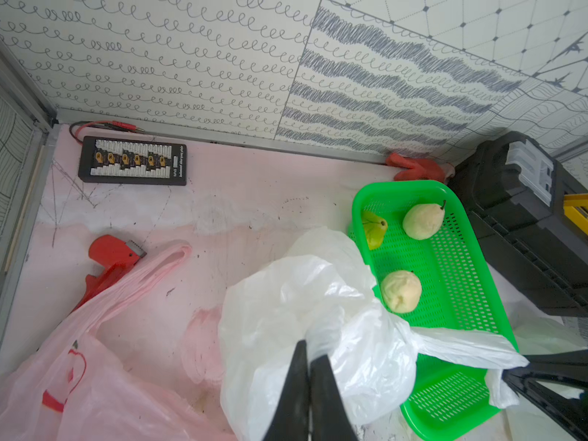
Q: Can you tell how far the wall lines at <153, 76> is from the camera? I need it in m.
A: 0.387
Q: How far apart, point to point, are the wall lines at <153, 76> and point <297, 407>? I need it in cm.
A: 46.1
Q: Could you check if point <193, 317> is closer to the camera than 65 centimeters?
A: yes
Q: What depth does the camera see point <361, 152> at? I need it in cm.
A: 59.8
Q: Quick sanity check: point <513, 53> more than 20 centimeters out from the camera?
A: yes
